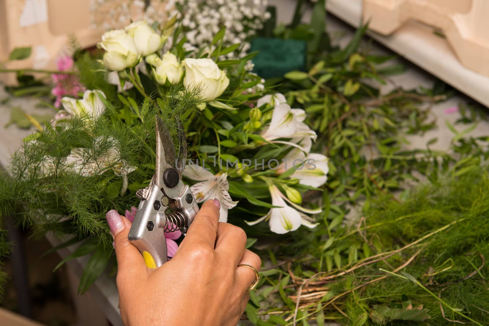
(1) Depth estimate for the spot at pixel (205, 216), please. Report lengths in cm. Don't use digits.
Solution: fifty-five centimetres
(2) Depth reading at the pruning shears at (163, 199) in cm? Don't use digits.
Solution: fifty-five centimetres
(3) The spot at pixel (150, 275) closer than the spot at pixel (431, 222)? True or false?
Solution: true
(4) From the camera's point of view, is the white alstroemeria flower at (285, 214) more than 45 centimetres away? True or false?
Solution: true
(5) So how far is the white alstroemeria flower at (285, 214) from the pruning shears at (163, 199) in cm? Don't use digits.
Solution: fourteen centimetres
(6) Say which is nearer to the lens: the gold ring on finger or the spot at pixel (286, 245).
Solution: the gold ring on finger
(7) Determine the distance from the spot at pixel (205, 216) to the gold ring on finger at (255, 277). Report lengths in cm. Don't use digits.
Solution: seven centimetres
